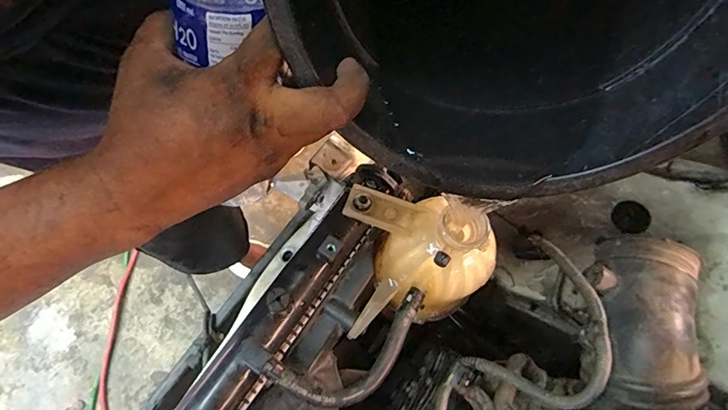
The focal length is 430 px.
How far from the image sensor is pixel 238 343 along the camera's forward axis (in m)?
0.360

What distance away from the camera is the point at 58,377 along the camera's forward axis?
3.622 feet

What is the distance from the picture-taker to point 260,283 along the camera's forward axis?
30.55 inches

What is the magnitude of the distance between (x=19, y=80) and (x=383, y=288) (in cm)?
34.1

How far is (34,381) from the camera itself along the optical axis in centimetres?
109.6

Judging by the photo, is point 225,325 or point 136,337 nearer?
point 225,325

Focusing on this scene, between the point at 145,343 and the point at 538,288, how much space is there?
1.029 m

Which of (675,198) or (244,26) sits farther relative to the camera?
(675,198)

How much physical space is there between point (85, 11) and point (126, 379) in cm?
111.4

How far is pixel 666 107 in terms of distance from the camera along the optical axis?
284mm

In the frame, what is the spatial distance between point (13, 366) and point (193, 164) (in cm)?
125.6

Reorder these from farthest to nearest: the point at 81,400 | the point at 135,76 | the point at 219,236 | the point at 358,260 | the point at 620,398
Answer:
1. the point at 81,400
2. the point at 219,236
3. the point at 358,260
4. the point at 620,398
5. the point at 135,76

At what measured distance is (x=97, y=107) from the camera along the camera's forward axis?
0.353 meters

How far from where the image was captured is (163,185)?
257 millimetres

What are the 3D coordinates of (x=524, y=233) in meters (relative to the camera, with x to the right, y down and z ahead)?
(0.250, 0.045, 0.669)

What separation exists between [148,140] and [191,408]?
219mm

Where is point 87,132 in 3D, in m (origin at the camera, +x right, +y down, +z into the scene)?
(-0.255, -0.067, 0.389)

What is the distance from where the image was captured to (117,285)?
1.205m

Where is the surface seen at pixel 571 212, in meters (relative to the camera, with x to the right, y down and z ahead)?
(0.331, 0.013, 0.686)

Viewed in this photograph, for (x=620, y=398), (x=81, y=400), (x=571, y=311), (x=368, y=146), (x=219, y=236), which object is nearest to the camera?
(x=368, y=146)

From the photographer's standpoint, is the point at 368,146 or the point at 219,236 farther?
the point at 219,236

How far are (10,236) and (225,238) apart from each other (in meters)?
0.511

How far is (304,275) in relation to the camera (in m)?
0.381
